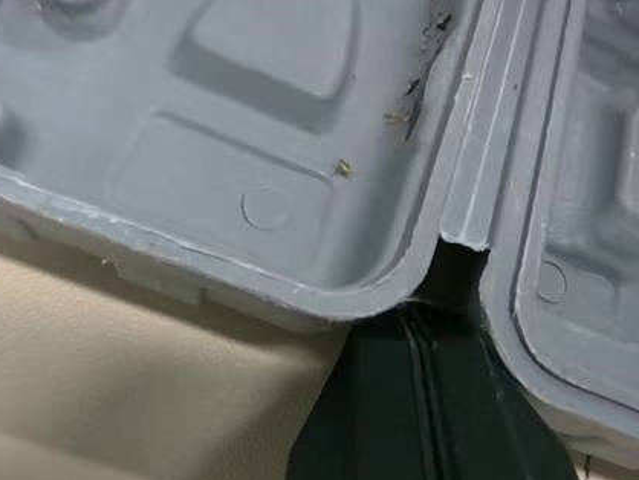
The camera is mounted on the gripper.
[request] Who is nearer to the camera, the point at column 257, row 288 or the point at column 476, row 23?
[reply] The point at column 257, row 288.
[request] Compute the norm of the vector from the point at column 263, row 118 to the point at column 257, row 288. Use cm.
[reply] 3.7 cm.
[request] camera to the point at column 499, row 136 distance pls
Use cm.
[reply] 9.4 cm.
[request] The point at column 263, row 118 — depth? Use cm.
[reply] 10.3 cm.
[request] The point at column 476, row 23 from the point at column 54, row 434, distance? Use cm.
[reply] 9.4 cm.
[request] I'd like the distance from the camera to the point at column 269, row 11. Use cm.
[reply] 11.0 cm.
